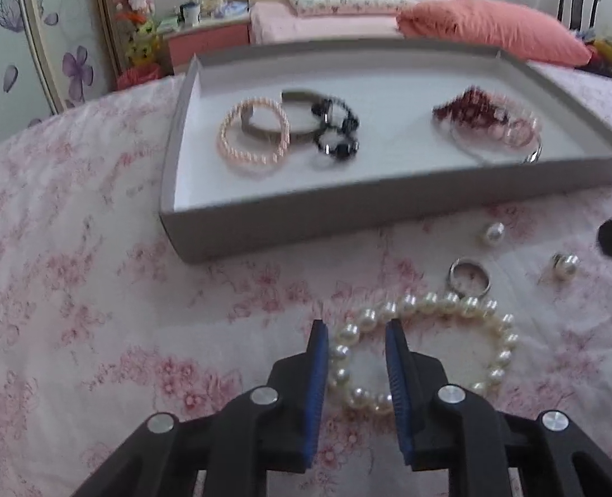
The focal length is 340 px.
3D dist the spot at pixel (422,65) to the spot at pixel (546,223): 21.7cm
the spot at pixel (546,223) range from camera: 16.8cm
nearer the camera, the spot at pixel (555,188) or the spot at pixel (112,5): the spot at pixel (555,188)
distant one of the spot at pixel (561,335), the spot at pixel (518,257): the spot at pixel (518,257)
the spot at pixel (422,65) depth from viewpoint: 29.8cm
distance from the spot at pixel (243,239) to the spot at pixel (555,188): 19.1cm
